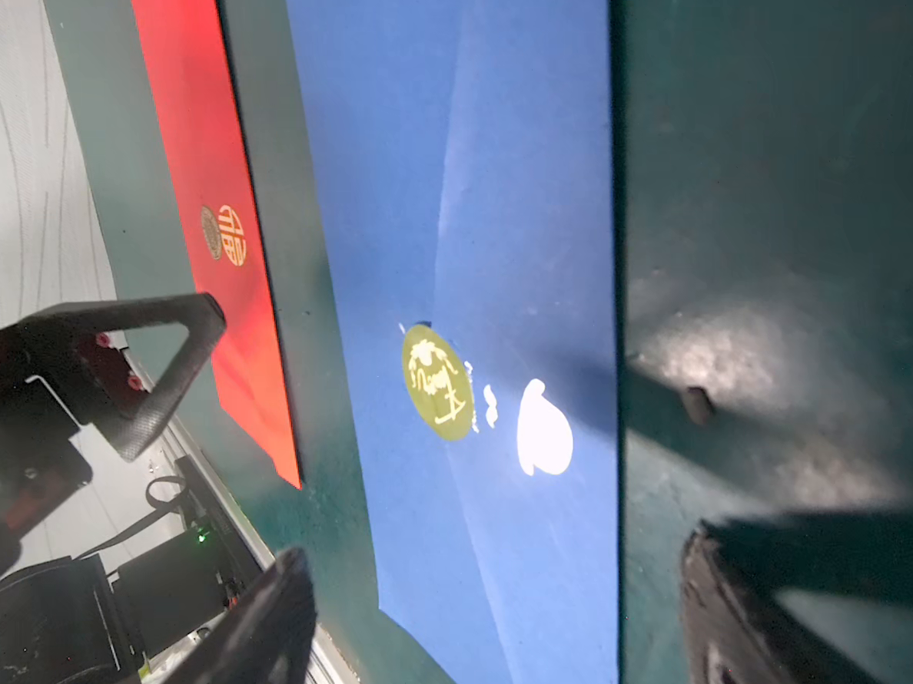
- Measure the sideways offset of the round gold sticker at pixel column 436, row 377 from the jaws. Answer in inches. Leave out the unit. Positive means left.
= 0.6
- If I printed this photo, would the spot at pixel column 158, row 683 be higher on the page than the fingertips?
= No
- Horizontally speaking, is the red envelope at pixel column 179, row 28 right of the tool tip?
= No
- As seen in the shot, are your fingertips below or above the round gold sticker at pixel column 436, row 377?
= Below
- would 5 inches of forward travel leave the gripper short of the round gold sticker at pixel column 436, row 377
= No
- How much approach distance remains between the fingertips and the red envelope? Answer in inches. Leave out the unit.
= 7.0
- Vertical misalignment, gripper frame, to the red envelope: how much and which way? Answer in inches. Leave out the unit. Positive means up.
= 3.2
